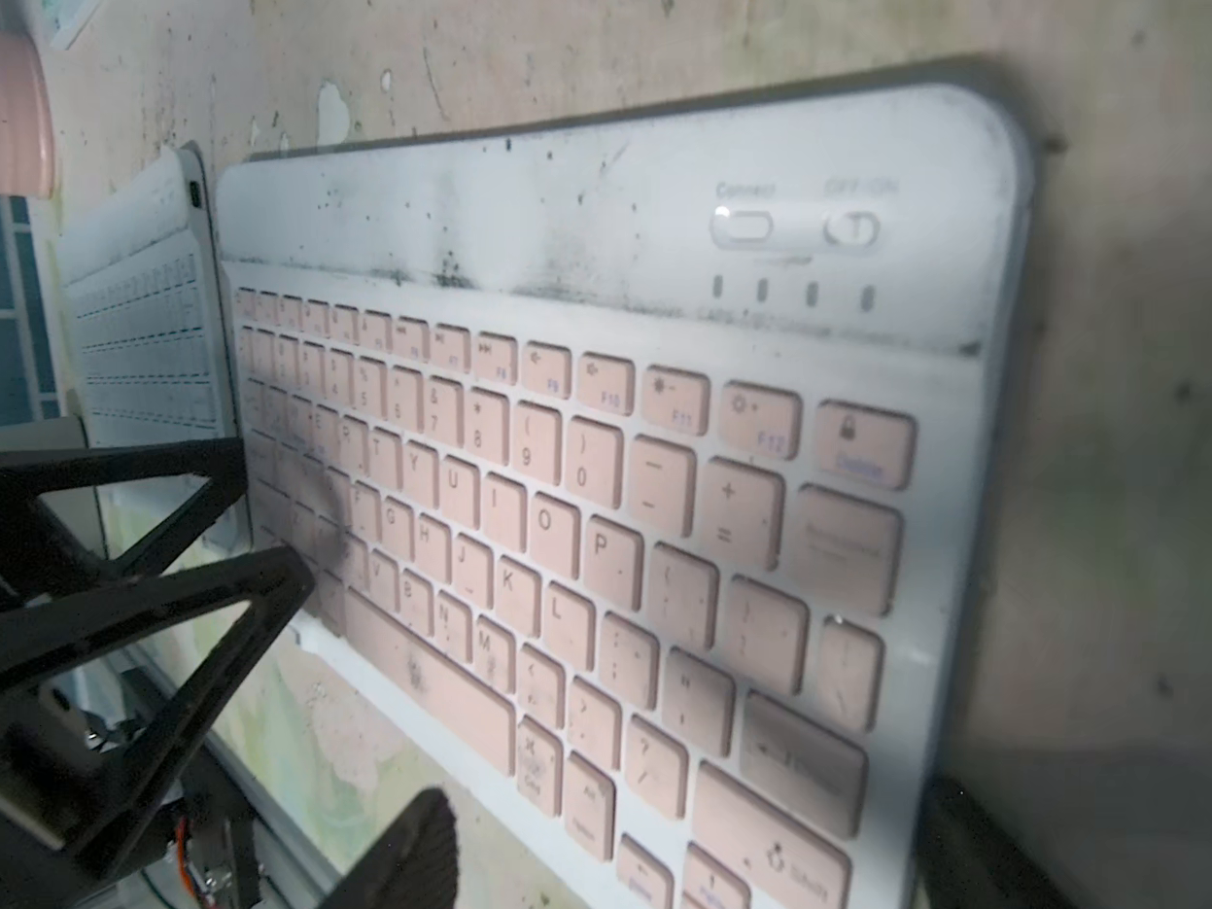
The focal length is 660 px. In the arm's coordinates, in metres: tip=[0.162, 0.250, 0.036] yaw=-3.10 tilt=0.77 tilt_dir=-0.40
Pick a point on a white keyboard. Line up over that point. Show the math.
White keyboard: at (617, 361)
Going straight down, the gripper lands at: (737, 757)
Offset right in the image ≈ -0.027 m
Offset up in the image ≈ 0.059 m
Image right, in the arm's axes = (cos(yaw), sin(yaw)) = (cos(-3.10), sin(-3.10)) = (-0.999, -0.042)
Image up, in the arm's axes = (-sin(yaw), cos(yaw)) = (0.042, -0.999)
Move = offset right × image right + offset up × image up = -0.027 × (-0.999, -0.042) + 0.059 × (0.042, -0.999) = (0.029, -0.058) m
Goal = tip + move = (0.162, 0.250) + (0.029, -0.058) = (0.191, 0.192) m
Distance to move = √(0.029² + (-0.058)²) = 0.065 m
Lined up before moving (within 0.02 m)? 0.065 ≥ 0.02, so no
